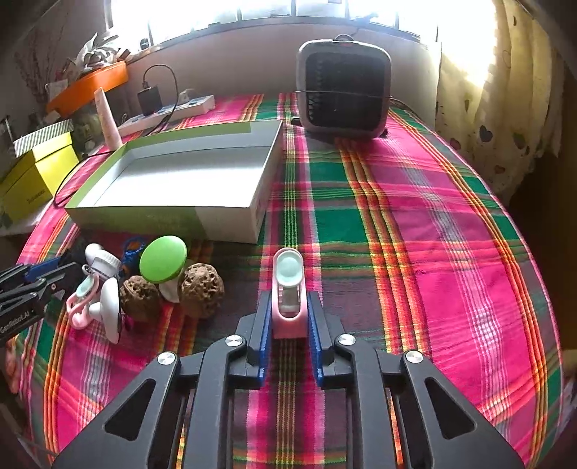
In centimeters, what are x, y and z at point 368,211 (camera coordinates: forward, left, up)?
(17.5, -6.8, 2.5)

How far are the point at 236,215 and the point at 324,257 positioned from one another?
6.4 cm

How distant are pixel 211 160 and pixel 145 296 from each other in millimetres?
176

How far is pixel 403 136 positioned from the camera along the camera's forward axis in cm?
28.3

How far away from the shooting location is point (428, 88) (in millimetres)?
419

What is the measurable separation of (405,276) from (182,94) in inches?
20.88

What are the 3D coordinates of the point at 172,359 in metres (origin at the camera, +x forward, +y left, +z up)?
(0.064, 0.041, -0.042)

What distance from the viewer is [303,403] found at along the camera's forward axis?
0.09 metres

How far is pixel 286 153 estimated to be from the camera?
0.24 m

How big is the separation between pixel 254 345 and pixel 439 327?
116 millimetres

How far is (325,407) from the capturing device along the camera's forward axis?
3.52 inches

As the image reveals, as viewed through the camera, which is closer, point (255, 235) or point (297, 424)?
point (297, 424)

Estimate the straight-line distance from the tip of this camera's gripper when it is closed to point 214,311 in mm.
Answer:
45

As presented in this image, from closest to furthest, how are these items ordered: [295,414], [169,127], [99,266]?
[295,414], [99,266], [169,127]

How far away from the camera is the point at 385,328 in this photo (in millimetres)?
115

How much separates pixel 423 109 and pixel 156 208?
69.6 centimetres

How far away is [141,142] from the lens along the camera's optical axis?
0.25 m

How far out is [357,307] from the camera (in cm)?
12.5

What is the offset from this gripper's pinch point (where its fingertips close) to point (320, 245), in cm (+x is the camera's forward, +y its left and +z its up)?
(2.5, -2.2, 3.4)

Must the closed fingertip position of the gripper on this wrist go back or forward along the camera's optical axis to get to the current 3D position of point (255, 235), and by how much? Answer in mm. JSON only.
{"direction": "forward", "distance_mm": 24}

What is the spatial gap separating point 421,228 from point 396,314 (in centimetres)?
8.4

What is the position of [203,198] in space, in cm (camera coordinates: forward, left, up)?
(19.3, 7.8, 4.1)

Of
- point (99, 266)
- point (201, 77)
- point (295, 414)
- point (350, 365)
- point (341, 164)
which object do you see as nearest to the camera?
point (350, 365)

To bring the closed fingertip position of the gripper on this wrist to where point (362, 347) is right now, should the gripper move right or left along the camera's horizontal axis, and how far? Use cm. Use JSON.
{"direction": "right", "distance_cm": 2.7}

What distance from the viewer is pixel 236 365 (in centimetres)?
6.9

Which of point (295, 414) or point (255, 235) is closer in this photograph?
point (295, 414)

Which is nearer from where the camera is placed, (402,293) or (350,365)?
(350,365)
